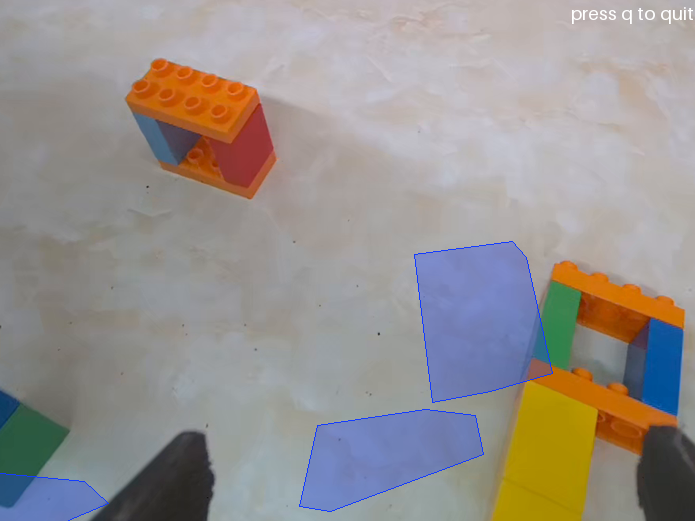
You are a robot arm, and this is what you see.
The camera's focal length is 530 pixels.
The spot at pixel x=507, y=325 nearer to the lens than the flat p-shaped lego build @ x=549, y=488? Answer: No
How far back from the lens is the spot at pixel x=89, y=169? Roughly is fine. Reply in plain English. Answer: Along the camera's viewing axis, the spot at pixel x=89, y=169 is 14 in out.
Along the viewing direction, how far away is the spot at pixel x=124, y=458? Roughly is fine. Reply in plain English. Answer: The spot at pixel x=124, y=458 sits 11 in from the camera.
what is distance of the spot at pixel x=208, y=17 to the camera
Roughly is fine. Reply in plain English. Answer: The camera depth at the spot at pixel x=208, y=17 is 17 in.
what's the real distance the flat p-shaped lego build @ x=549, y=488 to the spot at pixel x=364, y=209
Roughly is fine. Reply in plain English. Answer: In the real scene, the flat p-shaped lego build @ x=549, y=488 and the spot at pixel x=364, y=209 are separated by 7 in, point to point.
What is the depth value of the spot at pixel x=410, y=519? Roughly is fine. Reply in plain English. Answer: The depth of the spot at pixel x=410, y=519 is 10 in.
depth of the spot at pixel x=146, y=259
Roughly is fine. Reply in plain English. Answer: In this image, the depth of the spot at pixel x=146, y=259 is roughly 13 in.
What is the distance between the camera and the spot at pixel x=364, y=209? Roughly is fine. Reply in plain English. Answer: Looking through the camera, the spot at pixel x=364, y=209 is about 13 in away.
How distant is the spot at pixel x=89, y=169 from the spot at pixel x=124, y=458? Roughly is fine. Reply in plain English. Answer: In the real scene, the spot at pixel x=124, y=458 and the spot at pixel x=89, y=169 are separated by 7 in, point to point.
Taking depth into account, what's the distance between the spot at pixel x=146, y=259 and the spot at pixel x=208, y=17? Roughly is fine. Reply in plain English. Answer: Measured point to point, the spot at pixel x=146, y=259 and the spot at pixel x=208, y=17 are 8 in apart.
